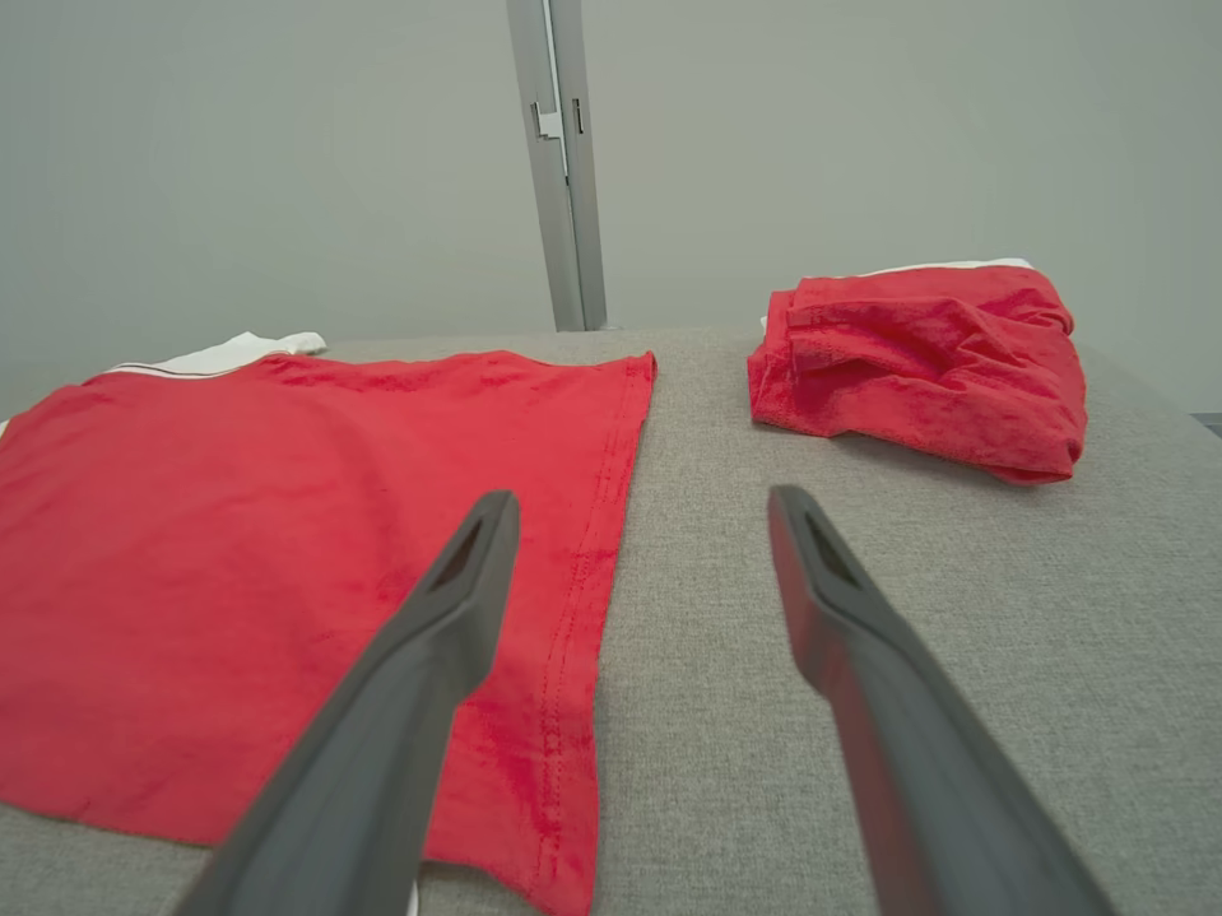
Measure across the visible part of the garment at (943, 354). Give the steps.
Real span ≈ 16.7 cm
Edges: (768, 312), (1084, 388)
Apparent span = sqrt((1084 - 768)^2 + (388 - 312)^2) = 325 px
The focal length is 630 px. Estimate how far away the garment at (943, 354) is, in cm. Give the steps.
Depth = focal length * real span / apparent span = 630 * 16.7 / 325 = 32.4 cm
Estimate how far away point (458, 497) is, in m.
0.295
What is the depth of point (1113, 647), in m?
0.219
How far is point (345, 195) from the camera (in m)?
0.732
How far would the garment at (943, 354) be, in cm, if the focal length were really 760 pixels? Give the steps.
Depth = focal length * real span / apparent span = 760 * 16.7 / 325 = 39.1 cm
